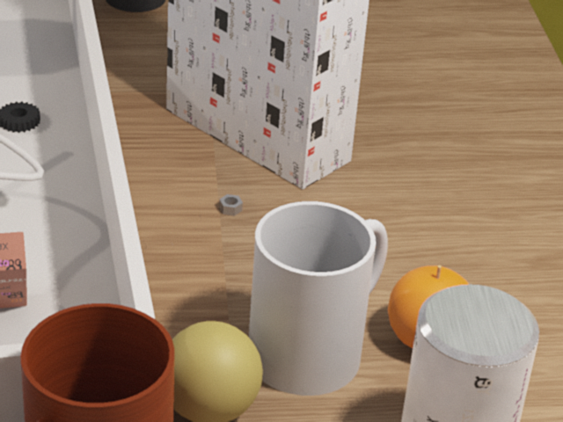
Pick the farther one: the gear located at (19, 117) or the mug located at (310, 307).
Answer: The gear
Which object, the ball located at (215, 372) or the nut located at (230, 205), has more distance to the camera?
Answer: The nut
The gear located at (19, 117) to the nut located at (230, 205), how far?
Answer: 207 millimetres
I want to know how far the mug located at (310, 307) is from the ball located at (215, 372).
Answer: 75 millimetres
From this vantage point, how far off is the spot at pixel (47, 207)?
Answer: 1109 millimetres
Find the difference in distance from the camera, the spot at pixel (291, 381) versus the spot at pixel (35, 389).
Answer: 162 millimetres
